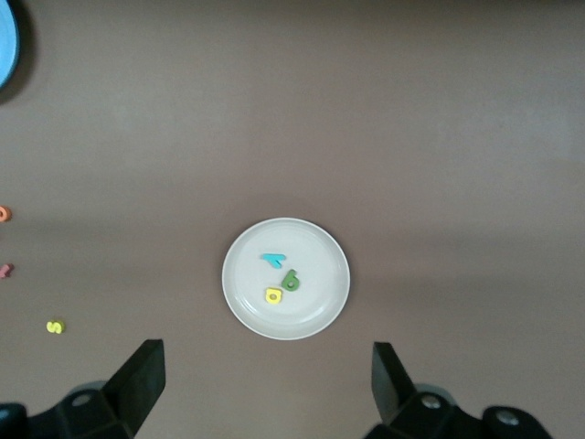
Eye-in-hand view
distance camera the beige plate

Around 0.56m.

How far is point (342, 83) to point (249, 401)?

Around 0.54m.

